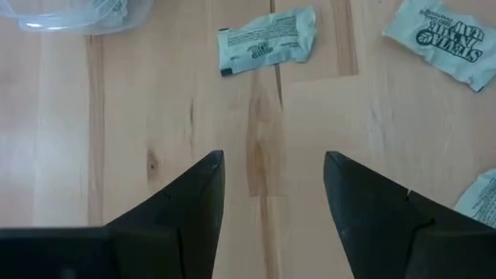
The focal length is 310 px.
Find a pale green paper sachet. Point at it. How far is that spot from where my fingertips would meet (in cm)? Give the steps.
Where the fingertips would meet: pixel (275, 164), depth ≈ 11.0 cm
Pale green paper sachet: pixel (466, 49), depth ≈ 15.6 cm
Forward = object depth - fingertip depth = 15.6 - 11.0 = 4.6 cm
Right of the fingertips ≈ 10.2 cm
Down from the fingertips ≈ -5.0 cm
Straight-line distance = sqrt(forward^2 + right^2 + down^2) = sqrt(4.6^2 + 10.2^2 + (-5.0)^2) = 12.3 cm
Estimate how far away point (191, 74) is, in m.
0.19
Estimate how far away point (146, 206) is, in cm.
6.6
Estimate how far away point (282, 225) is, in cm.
17.0
